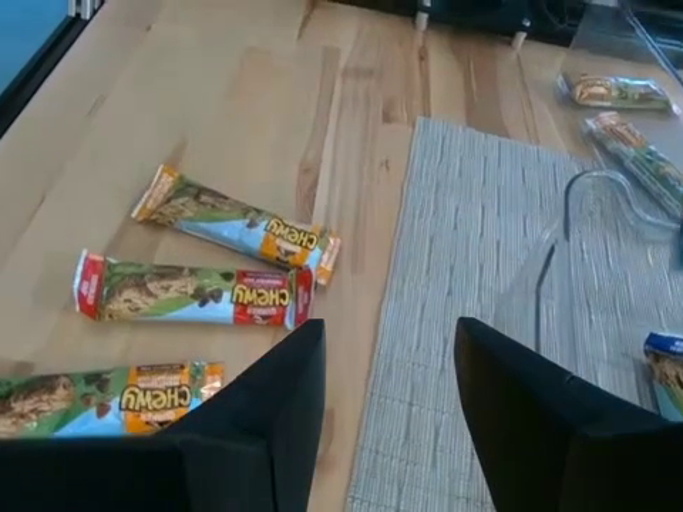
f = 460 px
Q: Where along the depth axis is the point at (x=504, y=60), counting from the camera?
A: It's roughly 47.6 cm from the lens.
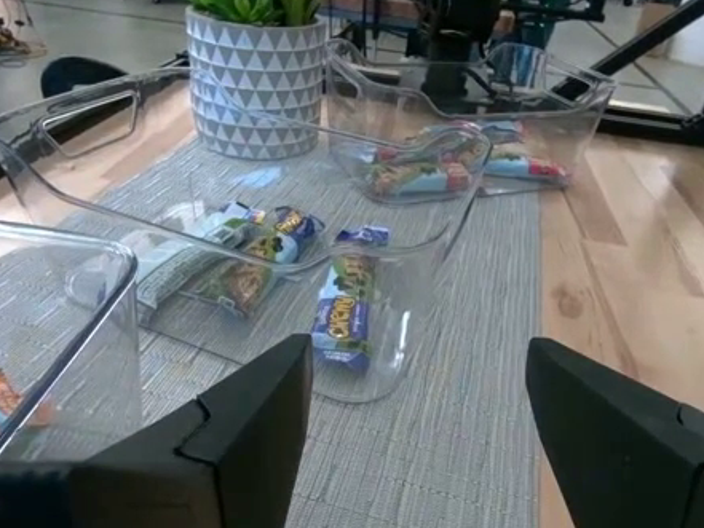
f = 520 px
Q: Where along the depth axis is the point at (x=487, y=227), counting from the camera?
A: It's roughly 44.6 cm from the lens.
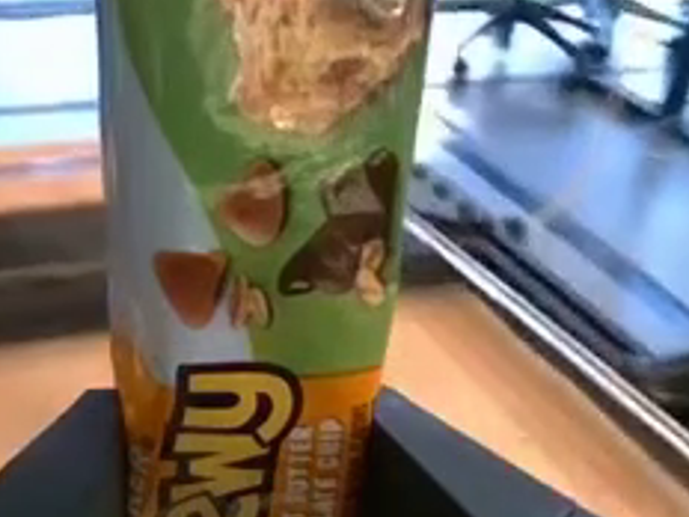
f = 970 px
Q: Where along the depth axis is the point at (x=310, y=233), counting from the camera?
A: It's roughly 9.0 cm from the lens.
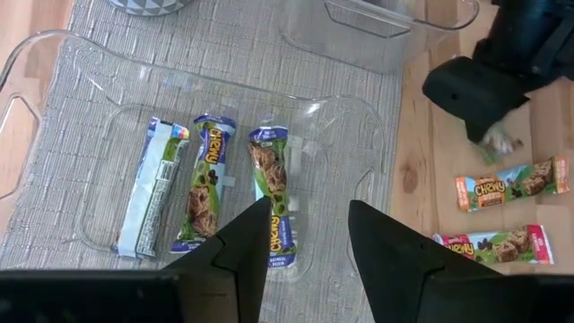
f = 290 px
Q: Where along the depth axis is the point at (x=269, y=273), counting from the camera?
A: It's roughly 28.8 cm from the lens.
